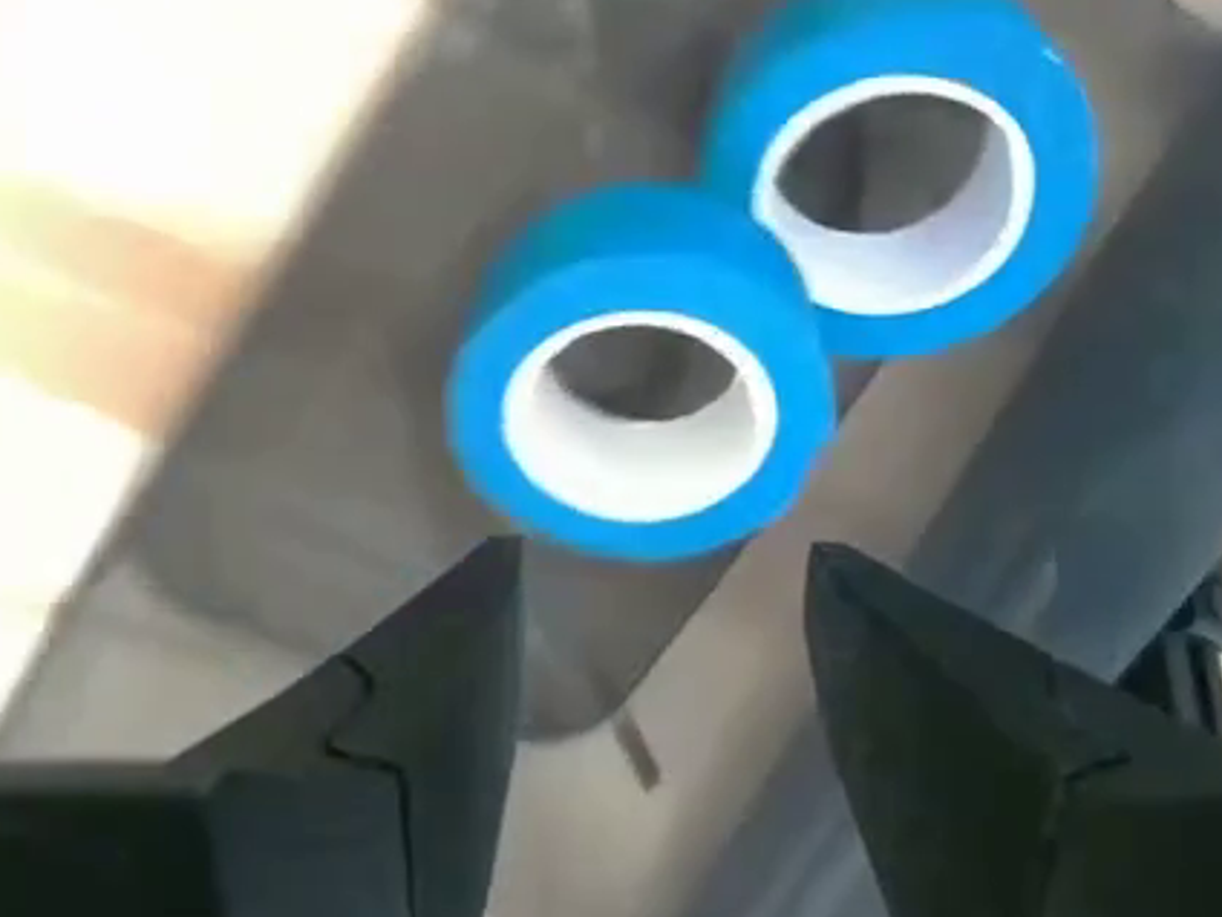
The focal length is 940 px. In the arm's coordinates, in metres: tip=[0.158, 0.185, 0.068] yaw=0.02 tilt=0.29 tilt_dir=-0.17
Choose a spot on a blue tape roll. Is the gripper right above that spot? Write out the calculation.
Blue tape roll: pixel (641, 488)
Where the gripper would land: (515, 345)
Offset right in the image ≈ 0.012 m
Offset up in the image ≈ -0.011 m
Image right, in the arm's axes = (cos(yaw), sin(yaw)) = (cos(0.02), sin(0.02)) = (1.000, 0.020)
Image up, in the arm's axes = (-sin(yaw), cos(yaw)) = (-0.020, 1.000)
Move = offset right × image right + offset up × image up = 0.012 × (1.000, 0.020) + (-0.011) × (-0.020, 1.000) = (0.012, -0.011) m
Goal = tip + move = (0.158, 0.185) + (0.012, -0.011) = (0.170, 0.174) m
Length of the move = √(0.012² + (-0.011)²) = 0.016 m
Lined up (within 0.02 m)? 0.016 < 0.02, so yes
